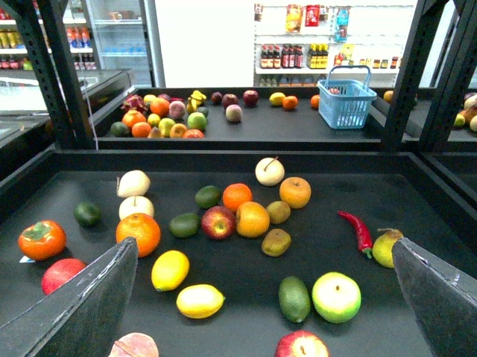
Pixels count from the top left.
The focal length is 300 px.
[request] In a copy of this image mirrored top-to-bottom, is the red chilli to the right or left of the kiwi?
[reply] right
[request] A tray lid slides in from the camera's right side. Which is hidden last: the red chilli or the kiwi?
[reply] the kiwi
[request] If the photo is cropped starting at the lower edge, would the avocado be removed before the red chilli?
[reply] yes
